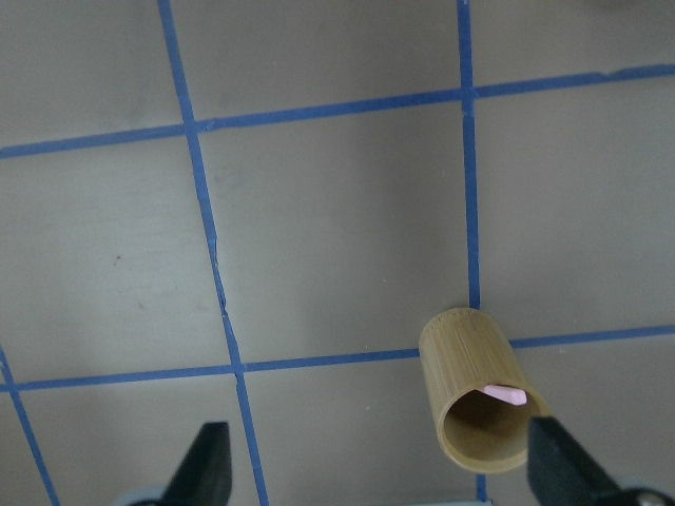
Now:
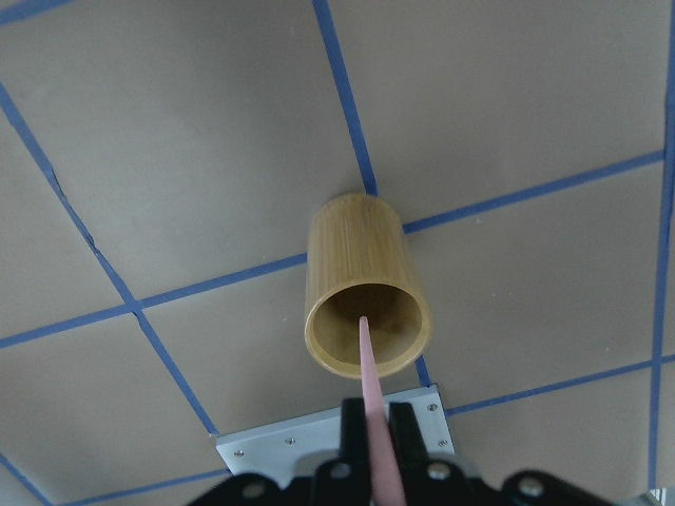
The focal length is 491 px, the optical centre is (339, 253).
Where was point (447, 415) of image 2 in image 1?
out of view
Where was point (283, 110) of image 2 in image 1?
[418, 230]
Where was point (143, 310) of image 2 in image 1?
[245, 373]
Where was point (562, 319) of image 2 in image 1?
[619, 460]
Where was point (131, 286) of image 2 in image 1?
[242, 350]
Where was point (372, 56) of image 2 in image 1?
[501, 203]
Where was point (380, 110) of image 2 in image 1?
[497, 245]
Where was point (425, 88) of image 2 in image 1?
[538, 235]
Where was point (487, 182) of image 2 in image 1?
[574, 321]
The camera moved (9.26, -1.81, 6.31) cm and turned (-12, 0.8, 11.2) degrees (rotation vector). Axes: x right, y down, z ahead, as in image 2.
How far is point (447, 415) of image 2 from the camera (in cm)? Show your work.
Match in image 1: out of view, so can't triangulate
Depth ~ 54.0 cm
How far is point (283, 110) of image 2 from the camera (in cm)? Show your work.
Match in image 1: (418, 230)
Lens distortion: small
Without the rotation = (418, 230) rotated by (12, -0.8, -11.2) degrees = (397, 110)
Parallax in x = 397 - 283 = 114 px
Pixels from centre = 397 - 339 = 58 px
Depth = (focal length * move right - pixels from centre * move ahead) / parallax = (491 * 9.26 - 58 * 6.31) / 114 = (4546.66 - 365.98) / 114 = 4180.68 / 114 = 36.7 cm
